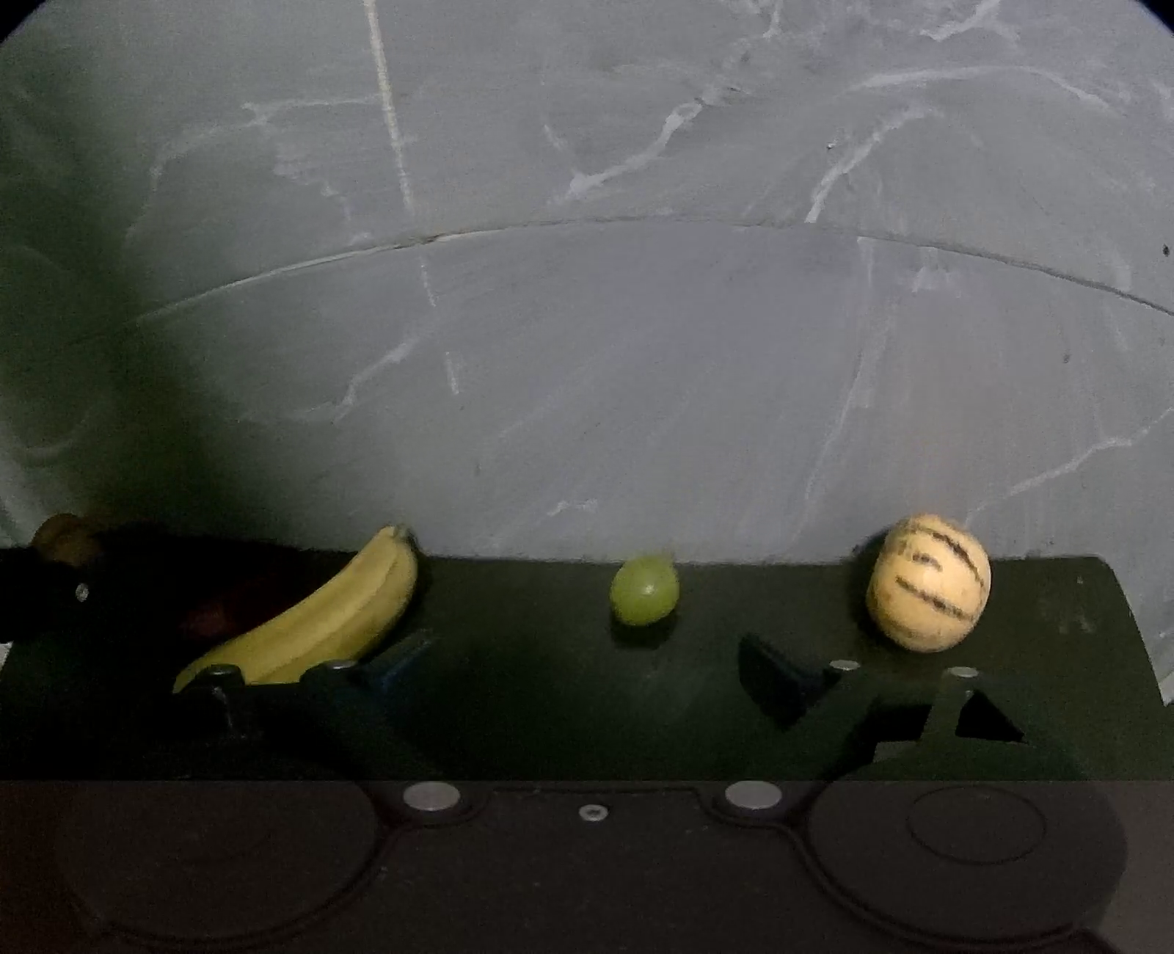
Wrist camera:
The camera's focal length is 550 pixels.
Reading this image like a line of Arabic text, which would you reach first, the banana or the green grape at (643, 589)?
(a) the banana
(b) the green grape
b
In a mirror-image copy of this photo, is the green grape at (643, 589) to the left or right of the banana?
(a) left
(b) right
a
